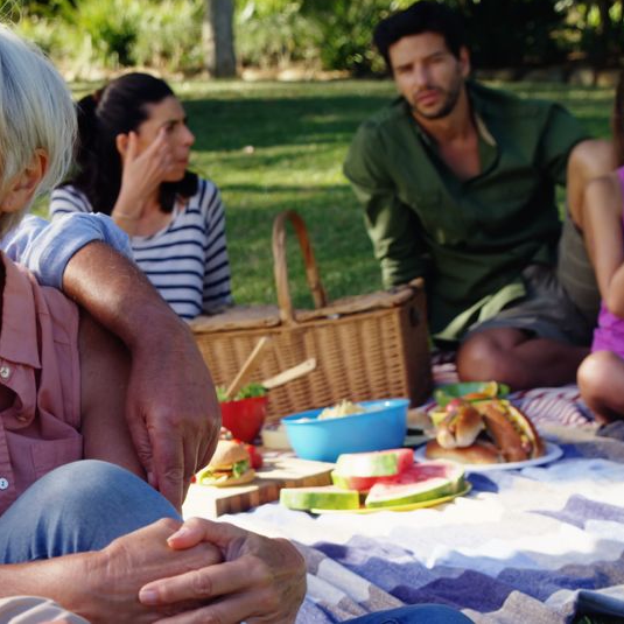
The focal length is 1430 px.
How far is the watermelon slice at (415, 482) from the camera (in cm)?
427.0
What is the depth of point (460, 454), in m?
4.605
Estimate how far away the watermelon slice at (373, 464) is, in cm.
430.1
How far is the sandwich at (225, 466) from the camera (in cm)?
432.4
